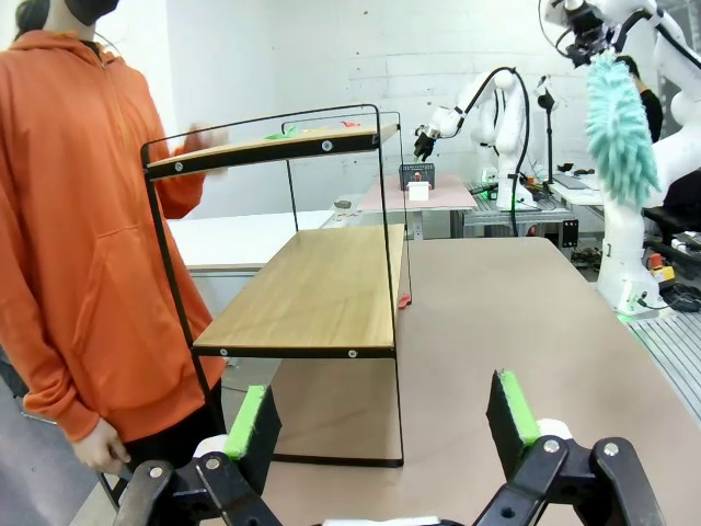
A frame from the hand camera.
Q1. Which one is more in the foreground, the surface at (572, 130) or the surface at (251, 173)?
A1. The nearer one is the surface at (251, 173).

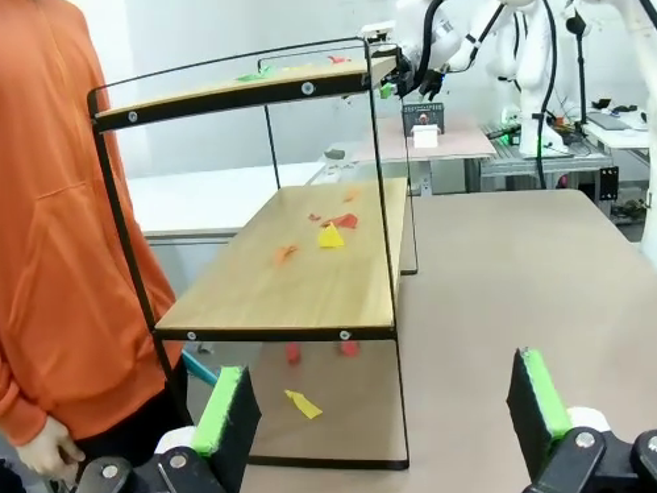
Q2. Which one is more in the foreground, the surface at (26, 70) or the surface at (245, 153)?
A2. The nearer one is the surface at (26, 70).

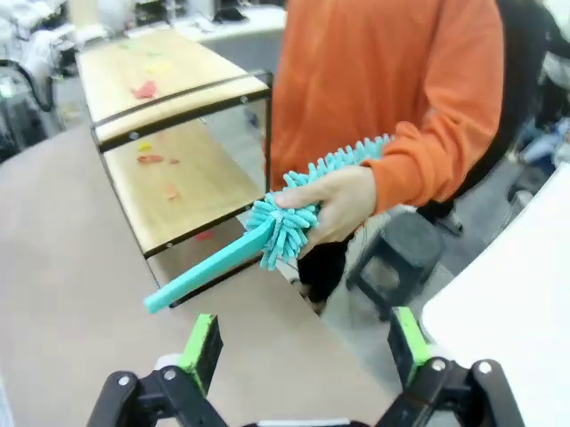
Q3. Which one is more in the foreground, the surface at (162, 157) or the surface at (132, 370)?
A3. The nearer one is the surface at (132, 370).

